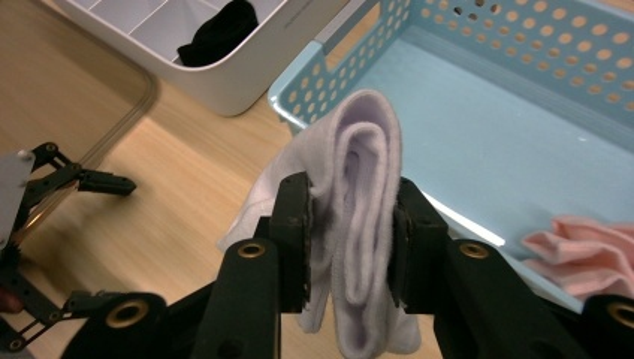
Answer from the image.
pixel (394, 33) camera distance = 327 millimeters.
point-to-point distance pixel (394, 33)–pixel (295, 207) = 300 millimeters.
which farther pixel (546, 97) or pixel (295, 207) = Pixel (546, 97).
